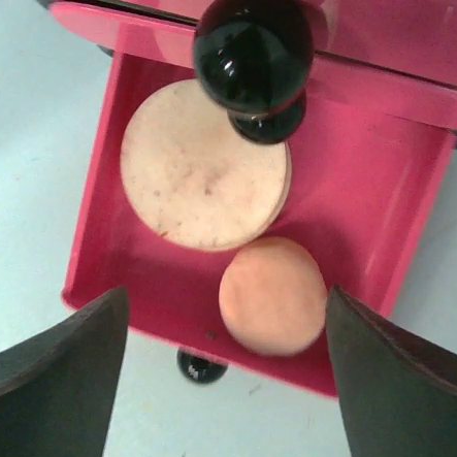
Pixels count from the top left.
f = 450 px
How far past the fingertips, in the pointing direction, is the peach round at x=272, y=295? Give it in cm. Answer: 4.6 cm
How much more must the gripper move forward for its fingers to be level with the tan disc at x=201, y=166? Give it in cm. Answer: 9.8 cm
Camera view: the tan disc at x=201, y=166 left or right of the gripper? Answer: Left
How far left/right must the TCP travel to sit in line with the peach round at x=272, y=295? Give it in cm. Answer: 2.4 cm to the right
